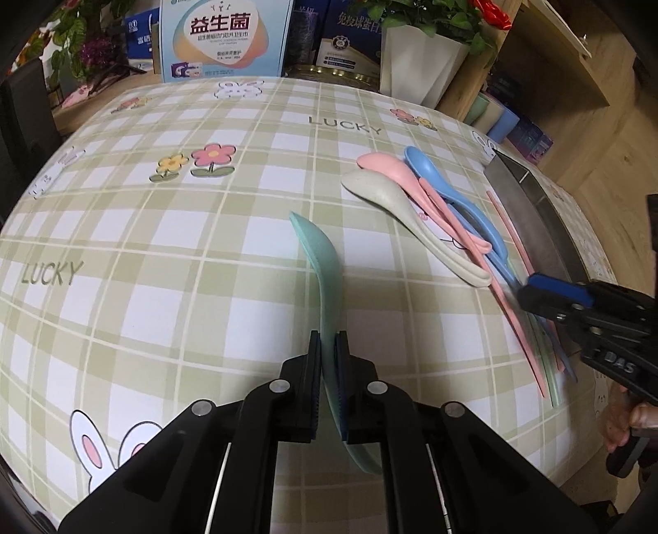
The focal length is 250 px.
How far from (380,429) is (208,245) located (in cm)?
13.9

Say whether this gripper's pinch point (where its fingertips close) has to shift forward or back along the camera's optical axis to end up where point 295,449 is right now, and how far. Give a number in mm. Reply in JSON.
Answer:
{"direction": "back", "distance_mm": 30}

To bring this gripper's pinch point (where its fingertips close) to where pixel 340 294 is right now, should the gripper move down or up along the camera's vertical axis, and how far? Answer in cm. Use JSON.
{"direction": "up", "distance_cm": 2.2}

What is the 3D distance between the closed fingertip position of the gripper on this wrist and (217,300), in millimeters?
64

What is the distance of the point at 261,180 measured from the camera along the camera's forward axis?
0.187 m

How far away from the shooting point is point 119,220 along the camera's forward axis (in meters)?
0.141

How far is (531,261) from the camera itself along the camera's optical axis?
213 mm

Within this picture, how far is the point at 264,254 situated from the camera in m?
0.153

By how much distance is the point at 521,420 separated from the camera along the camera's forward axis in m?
0.123

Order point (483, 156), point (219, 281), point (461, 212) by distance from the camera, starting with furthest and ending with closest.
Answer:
point (483, 156) → point (461, 212) → point (219, 281)

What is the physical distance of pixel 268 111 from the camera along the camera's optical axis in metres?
0.255

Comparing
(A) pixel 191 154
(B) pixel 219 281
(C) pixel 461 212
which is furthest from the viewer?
(C) pixel 461 212

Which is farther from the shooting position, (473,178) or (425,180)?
(473,178)

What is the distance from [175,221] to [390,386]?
16.5 cm

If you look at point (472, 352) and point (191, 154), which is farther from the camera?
point (191, 154)

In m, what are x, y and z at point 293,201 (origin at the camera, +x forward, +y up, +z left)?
(0.181, 0.052, 0.025)

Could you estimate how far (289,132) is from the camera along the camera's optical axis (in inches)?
9.23

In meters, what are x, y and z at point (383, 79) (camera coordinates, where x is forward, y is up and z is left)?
(0.388, 0.388, -0.113)

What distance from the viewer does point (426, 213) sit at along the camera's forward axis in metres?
0.206

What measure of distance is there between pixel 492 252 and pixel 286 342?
188 mm

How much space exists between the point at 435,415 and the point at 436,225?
170 mm

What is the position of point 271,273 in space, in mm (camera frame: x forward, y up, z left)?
(147, 0, 33)

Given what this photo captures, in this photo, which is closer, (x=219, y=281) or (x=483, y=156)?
(x=219, y=281)

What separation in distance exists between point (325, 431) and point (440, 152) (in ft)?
1.107

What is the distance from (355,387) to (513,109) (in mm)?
949

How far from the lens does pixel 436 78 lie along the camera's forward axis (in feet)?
1.075

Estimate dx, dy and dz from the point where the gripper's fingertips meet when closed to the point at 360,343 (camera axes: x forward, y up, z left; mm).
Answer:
(5, -4, -19)
